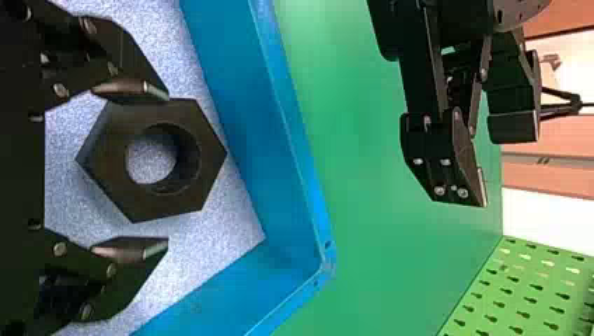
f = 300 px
Question: Is pixel 411,146 farther from the camera than pixel 569,233?
Answer: no

Question: Give me the range from the camera to pixel 226,275. A rough figure will do.
Answer: 293 mm

Question: I need to know which of pixel 513,168 and the hexagonal nut located at 107,160 is farther from the camera.
Answer: pixel 513,168

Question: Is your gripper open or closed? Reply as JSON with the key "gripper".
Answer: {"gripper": "open"}

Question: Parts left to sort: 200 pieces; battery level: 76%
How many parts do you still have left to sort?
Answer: There are 200 pieces left to sort.

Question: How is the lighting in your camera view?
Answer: Bright and fairly even

Question: how much behind pixel 467,174 is pixel 285,300
A rough figure will do.
Answer: 115 mm

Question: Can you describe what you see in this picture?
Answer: Your open black gripper is over a dark hexagonal nut on a pale surface with a blue rim, with a green surface, another black robotic gripper and a green perforated panel to the side.

